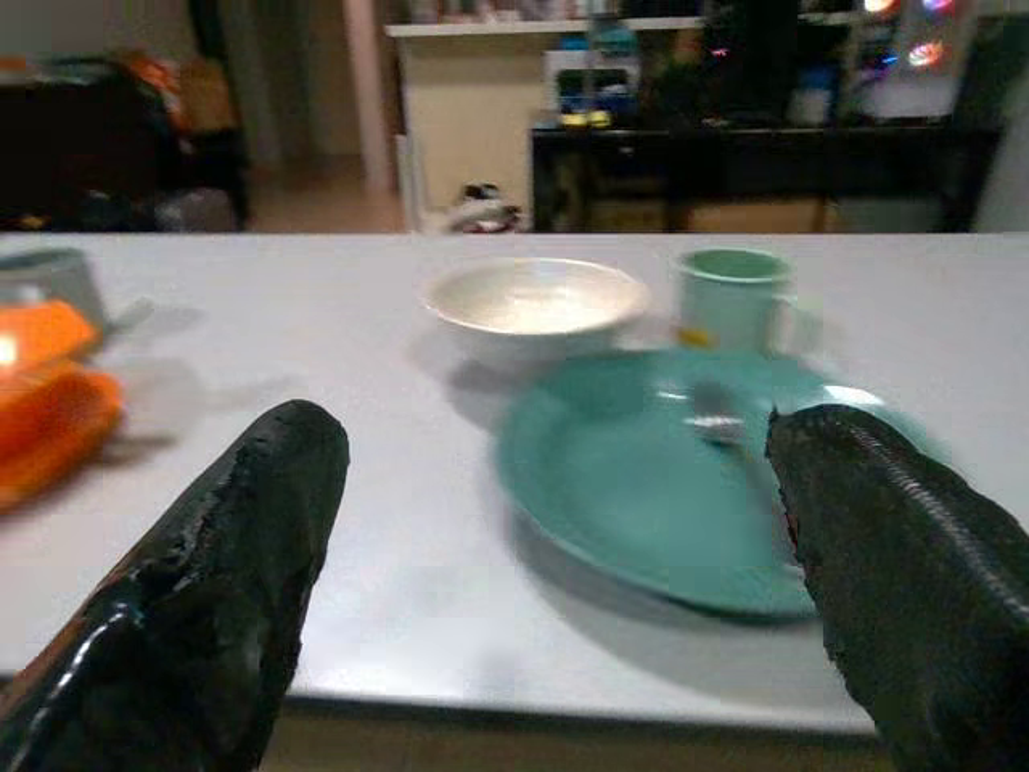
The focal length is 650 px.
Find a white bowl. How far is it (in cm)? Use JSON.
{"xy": [520, 314], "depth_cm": 49.9}
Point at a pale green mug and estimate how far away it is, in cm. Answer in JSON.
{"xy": [737, 306], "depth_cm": 42.5}
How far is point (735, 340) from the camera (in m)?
0.437
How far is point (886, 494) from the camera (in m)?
0.073
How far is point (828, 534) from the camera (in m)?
0.085
